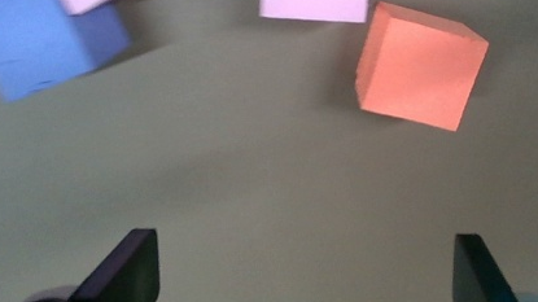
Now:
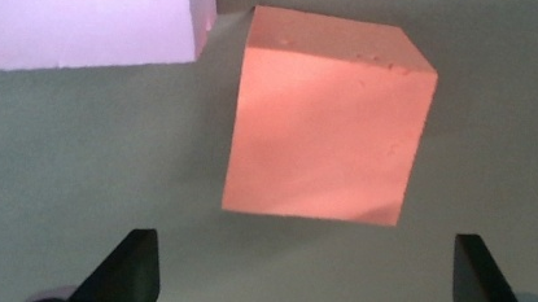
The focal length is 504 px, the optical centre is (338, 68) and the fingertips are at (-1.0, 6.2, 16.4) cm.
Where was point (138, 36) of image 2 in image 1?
[338, 6]
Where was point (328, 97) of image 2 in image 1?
[429, 48]
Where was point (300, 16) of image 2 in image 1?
[405, 9]
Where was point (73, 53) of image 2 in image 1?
[304, 12]
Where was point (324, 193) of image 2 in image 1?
[419, 104]
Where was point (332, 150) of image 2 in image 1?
[426, 79]
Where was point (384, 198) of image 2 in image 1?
[451, 112]
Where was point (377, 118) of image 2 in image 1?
[453, 64]
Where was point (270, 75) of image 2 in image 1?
[400, 32]
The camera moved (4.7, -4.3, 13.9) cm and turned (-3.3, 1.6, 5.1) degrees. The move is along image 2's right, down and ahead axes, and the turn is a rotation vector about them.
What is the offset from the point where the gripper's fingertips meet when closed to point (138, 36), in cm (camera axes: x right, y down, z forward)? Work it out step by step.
Same point in image 1: (338, 6)
Lens distortion: small
Without the rotation = (338, 6) rotated by (3.3, -1.6, -5.1) degrees = (317, -23)
Parallax in x = 317 - 138 = 179 px
Pixels from centre = 317 - 338 = -21 px
Depth = (focal length × move right - pixels from centre × move ahead) / parallax = (504 × 4.7 - (-21) × 13.9) / 179 = (2368.8 - (-291.9)) / 179 = 2660.7 / 179 = 14.9 cm
Right of the camera = (x - centre x) × depth / focal length = (138 - 338) × 14.9 / 504 = -5.9 cm
Down from the camera = (y - centre y) × depth / focal length = (36 - 68) × 14.9 / 504 = -0.9 cm
Offset = (right, down, depth) - fingertips = (-5.9, -0.9, 14.9) - (-1.0, 6.2, 16.4) = (-4.9, -7.1, -1.5) cm
Between the fingers? no
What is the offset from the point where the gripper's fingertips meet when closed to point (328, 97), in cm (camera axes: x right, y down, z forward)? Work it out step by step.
Same point in image 1: (429, 48)
Lens distortion: small
Without the rotation = (429, 48) rotated by (3.3, -1.6, -5.1) degrees = (411, 12)
Parallax in y = 12 - 97 = -85 px
Pixels from centre = 12 - 68 = -56 px
Depth = (focal length × move down - pixels from centre × move ahead) / parallax = (504 × (-4.3) - (-56) × 13.9) / (-85) = (-2167.2 - (-778.4)) / (-85) = -1388.8 / (-85) = 16.3 cm
Right of the camera = (x - centre x) × depth / focal length = (328 - 338) × 16.3 / 504 = -0.3 cm
Down from the camera = (y - centre y) × depth / focal length = (97 - 68) × 16.3 / 504 = 0.9 cm
Offset = (right, down, depth) - fingertips = (-0.3, 0.9, 16.3) - (-1.0, 6.2, 16.4) = (0.7, -5.3, -0.1) cm
Between the fingers? no
